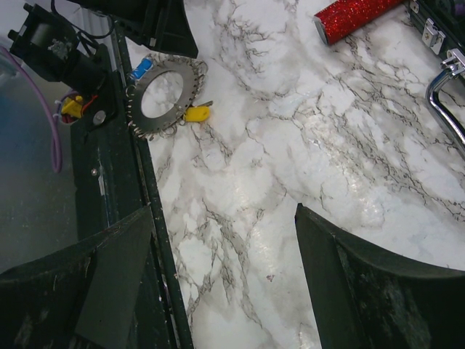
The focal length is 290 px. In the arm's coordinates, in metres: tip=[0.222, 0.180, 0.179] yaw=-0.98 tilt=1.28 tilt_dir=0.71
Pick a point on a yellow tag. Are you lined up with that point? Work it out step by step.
Yellow tag: pixel (196, 114)
Going straight down, the gripper lands at: (294, 251)
Error right in the image ≈ -0.117 m
Error up in the image ≈ 0.192 m
Image right, in the arm's axes = (cos(yaw), sin(yaw)) = (cos(-0.98), sin(-0.98)) = (0.557, -0.830)
Image up, in the arm's axes = (-sin(yaw), cos(yaw)) = (0.830, 0.557)
Move = error right × image right + error up × image up = -0.117 × (0.557, -0.830) + 0.192 × (0.830, 0.557) = (0.094, 0.204) m
Goal = tip + move = (0.222, 0.180) + (0.094, 0.204) = (0.316, 0.384) m
Distance to move = √(0.094² + 0.204²) = 0.225 m
Lined up (within 0.02 m)? 0.225 ≥ 0.02, so no
